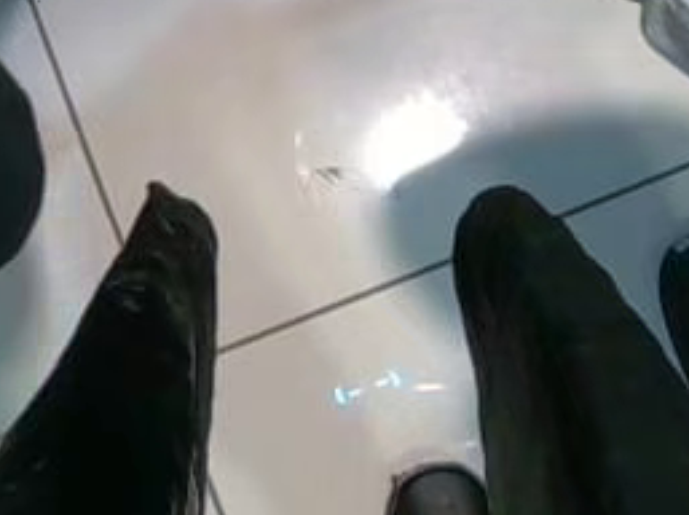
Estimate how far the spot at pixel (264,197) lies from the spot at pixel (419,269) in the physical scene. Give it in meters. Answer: About 0.105 meters apart.
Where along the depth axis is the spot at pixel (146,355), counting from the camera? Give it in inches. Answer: 3.0 inches, roughly.
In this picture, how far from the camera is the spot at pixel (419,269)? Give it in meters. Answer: It's 0.674 meters away.
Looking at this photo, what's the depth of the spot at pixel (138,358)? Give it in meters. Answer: Close to 0.077 meters.
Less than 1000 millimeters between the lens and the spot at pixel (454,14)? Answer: Yes.
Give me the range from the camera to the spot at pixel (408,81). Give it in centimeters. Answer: Depth: 67.8 centimeters.
